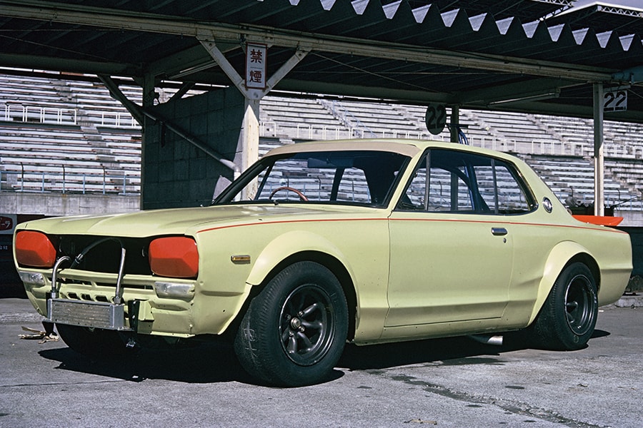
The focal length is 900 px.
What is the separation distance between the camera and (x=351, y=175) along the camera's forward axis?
20.6 feet

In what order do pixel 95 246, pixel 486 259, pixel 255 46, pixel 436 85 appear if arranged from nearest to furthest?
pixel 95 246
pixel 486 259
pixel 255 46
pixel 436 85

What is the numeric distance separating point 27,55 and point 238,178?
331 inches

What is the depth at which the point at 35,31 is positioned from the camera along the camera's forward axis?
41.3ft

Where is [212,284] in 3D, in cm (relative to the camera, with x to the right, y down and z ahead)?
(-57, 37, 471)

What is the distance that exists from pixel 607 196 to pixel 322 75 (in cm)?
2051

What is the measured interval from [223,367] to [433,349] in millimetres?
1897

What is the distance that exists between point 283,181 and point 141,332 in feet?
6.51

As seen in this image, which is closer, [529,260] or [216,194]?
[529,260]

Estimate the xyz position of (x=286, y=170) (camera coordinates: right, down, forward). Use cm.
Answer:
(-26, -32, 660)

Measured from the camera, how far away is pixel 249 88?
11.7 metres

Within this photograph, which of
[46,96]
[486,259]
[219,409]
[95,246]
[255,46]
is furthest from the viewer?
[46,96]

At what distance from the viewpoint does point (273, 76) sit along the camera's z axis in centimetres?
1189

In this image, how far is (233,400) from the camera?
4609mm

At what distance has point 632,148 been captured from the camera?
1565 inches

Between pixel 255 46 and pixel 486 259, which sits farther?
pixel 255 46

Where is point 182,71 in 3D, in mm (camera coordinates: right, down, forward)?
(-2181, -2237, 14156)

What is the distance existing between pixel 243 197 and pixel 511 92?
11.1 metres

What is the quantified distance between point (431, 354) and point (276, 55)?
26.9ft

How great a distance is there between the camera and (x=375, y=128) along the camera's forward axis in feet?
118

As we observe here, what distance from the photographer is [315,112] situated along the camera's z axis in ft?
118

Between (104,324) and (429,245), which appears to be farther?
(429,245)

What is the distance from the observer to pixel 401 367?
5977 millimetres
